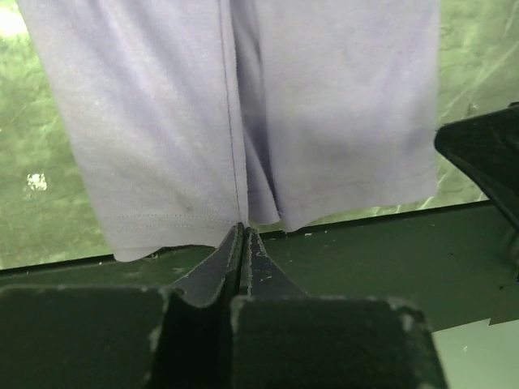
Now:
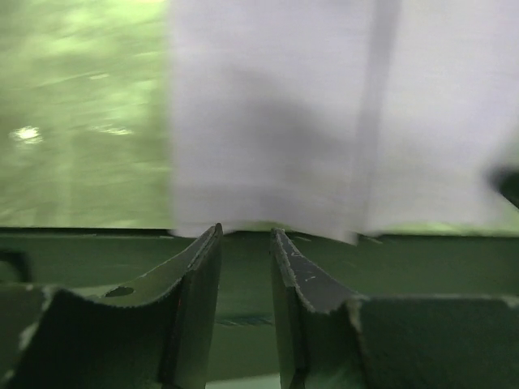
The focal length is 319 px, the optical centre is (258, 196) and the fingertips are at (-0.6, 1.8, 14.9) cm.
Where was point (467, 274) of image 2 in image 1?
[418, 251]
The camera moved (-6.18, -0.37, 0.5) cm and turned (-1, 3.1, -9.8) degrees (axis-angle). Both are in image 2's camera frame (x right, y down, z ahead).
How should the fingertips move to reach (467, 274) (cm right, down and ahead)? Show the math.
Match in image 1: (418, 251)
Lens distortion: small
Corrected for the turn = (418, 251) rotated by (1, -3.1, 9.8) degrees = (386, 268)
Parallax in x = 386 - 467 = -81 px
Pixels from centre = 386 - 258 = 128 px
Depth = (focal length * move right - pixels from centre * move ahead) / parallax = (319 * (-6.18) - 128 * 0.5) / (-81) = (-1971.42 - 64) / (-81) = -2035.42 / (-81) = 25.1 cm
Right of the camera ≈ 16.7 cm
Down from the camera ≈ 6.2 cm
Offset = (right, down, depth) - fingertips = (16.7, 6.2, 25.1) - (-0.6, 1.8, 14.9) = (17.3, 4.4, 10.2) cm
Would the fingertips close on that exact spot? no
